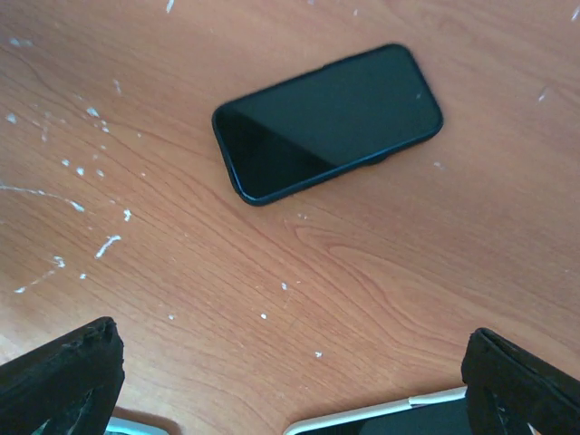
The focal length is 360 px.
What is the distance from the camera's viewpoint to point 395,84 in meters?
0.249

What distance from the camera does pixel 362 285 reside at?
0.768 ft

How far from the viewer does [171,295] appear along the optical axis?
0.753ft

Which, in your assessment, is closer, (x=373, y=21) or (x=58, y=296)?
(x=58, y=296)

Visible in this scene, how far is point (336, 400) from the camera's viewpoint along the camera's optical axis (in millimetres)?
221

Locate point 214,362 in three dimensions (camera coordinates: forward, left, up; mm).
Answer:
(223, 48, -92)

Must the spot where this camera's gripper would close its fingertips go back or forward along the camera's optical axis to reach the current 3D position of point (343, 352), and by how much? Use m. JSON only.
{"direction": "forward", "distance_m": 0.131}

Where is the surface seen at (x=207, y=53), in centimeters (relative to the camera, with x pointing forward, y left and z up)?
(25.9, 6.1, 11.9)

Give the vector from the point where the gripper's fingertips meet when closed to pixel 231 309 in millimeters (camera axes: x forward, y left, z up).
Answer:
(133, 39, -28)

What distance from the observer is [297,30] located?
0.265m

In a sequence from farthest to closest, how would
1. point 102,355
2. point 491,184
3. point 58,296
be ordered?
point 491,184 > point 58,296 > point 102,355

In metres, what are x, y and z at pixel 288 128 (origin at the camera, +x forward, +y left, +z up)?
(0.243, 0.001, 0.060)

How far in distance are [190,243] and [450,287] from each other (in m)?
0.176

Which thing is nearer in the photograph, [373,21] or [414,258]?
[414,258]

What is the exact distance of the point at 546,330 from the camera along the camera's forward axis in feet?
0.761

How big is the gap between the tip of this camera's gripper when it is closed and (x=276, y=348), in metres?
0.140

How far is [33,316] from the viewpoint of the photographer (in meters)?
0.225

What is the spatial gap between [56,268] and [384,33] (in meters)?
0.286

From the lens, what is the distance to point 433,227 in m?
0.242

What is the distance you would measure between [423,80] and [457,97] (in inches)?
1.22

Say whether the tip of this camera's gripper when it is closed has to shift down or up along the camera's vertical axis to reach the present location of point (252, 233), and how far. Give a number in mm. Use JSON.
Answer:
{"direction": "up", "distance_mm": 21}

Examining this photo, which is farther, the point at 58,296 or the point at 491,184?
the point at 491,184

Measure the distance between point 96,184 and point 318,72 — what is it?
172 millimetres

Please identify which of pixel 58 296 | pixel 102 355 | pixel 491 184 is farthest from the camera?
pixel 491 184

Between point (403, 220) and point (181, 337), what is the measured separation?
0.543ft

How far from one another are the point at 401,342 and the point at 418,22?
23.5 cm

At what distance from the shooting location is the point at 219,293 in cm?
23.1
